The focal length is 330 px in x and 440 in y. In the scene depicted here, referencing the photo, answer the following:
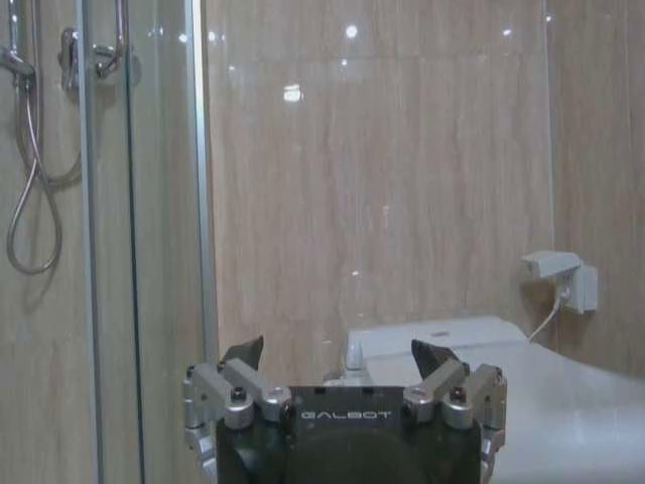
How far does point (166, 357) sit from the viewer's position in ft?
2.189

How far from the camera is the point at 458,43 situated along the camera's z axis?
0.990 m

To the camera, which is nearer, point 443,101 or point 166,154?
point 166,154

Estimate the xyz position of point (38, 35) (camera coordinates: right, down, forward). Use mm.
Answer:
(-796, -450, 907)

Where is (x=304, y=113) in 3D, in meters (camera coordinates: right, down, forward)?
(-0.055, -0.301, 0.957)

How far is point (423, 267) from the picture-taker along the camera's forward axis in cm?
95.9

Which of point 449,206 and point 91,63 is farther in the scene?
point 449,206

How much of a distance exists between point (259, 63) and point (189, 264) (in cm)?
48.7

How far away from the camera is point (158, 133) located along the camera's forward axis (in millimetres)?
672

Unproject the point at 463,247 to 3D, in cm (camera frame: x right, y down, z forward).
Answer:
(42.2, -0.4, 97.5)

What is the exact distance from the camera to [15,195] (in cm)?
88.7

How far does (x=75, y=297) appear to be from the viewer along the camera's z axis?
88.3 centimetres

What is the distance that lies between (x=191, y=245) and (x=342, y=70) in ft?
1.881

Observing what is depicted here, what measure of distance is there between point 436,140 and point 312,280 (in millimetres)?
494

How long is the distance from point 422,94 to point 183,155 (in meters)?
0.698

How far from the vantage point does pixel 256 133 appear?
0.947 metres

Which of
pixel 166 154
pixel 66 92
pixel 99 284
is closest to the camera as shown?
pixel 99 284

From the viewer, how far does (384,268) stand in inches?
37.28

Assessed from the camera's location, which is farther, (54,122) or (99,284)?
(54,122)

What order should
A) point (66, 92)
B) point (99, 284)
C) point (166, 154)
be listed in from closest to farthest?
point (99, 284) < point (166, 154) < point (66, 92)

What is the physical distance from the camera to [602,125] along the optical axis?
2.714 ft

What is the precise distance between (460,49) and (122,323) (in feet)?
3.397

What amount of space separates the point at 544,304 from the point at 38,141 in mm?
1498
